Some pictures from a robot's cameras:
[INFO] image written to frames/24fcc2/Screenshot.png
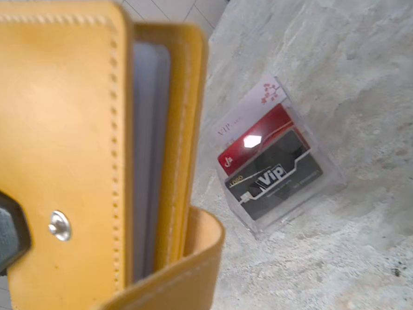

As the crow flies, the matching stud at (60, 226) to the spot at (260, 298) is 261 mm.
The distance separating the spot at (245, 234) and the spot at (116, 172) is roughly 305 mm.
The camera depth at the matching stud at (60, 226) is 90 mm.
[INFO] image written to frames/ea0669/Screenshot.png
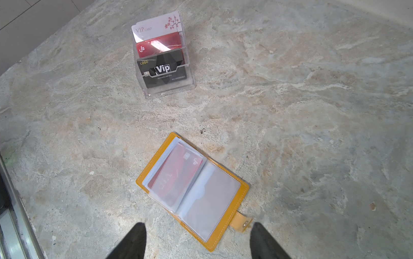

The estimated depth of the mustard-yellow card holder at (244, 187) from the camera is 265 mm.
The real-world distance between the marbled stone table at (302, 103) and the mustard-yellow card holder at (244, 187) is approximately 174 mm.
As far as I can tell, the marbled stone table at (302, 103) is 315 mm from the camera.
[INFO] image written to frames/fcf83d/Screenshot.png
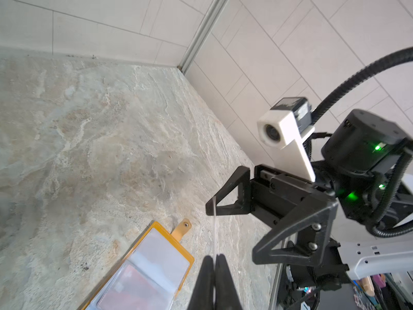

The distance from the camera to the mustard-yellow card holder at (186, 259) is 321 mm.
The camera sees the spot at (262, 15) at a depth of 601 mm.
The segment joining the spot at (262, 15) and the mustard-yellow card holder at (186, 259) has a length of 721 mm.
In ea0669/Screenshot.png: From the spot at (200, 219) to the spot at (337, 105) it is 289 mm.
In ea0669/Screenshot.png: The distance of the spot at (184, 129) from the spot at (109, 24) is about 372 mm.
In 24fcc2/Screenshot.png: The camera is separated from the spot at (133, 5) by 702 mm.
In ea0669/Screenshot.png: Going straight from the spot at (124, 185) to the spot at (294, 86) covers 349 mm.
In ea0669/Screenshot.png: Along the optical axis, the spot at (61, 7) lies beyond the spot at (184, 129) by 181 mm.
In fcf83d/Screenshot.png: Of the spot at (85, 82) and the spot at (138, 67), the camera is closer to the spot at (85, 82).
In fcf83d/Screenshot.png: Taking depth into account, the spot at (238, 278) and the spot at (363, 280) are 639 mm apart.
